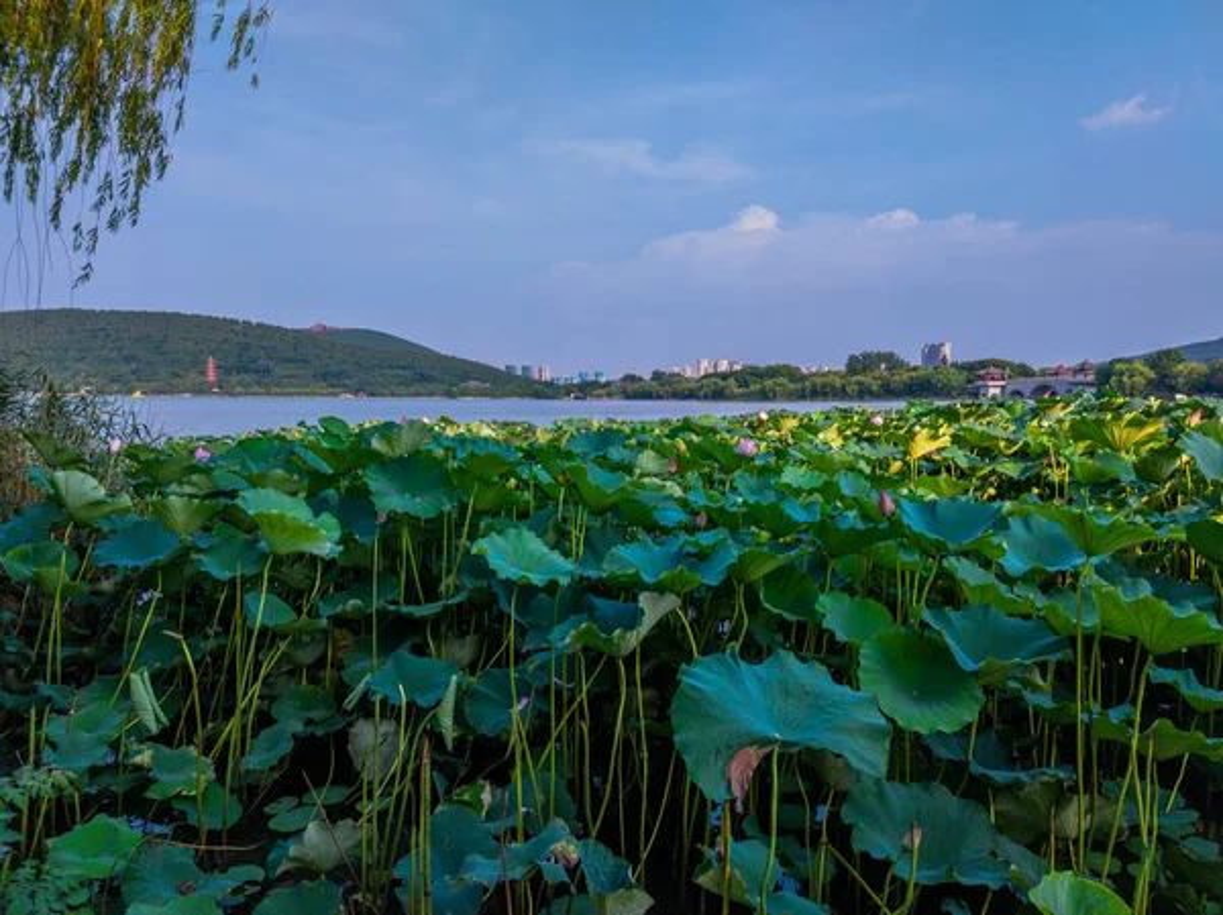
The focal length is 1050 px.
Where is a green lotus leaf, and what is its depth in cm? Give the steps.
Position in the image: (769, 716)
Opposite edges: (671, 712), (889, 726)
Apparent size = √((889 - 671)² + (726 - 712)²) = 218 px
Real size ≈ 50.0 cm
Depth = focal length · real size / apparent size = 1050 · 50.0 / 218 = 240.8 cm
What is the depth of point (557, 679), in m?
2.67
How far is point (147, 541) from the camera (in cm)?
286.7
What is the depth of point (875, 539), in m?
2.68
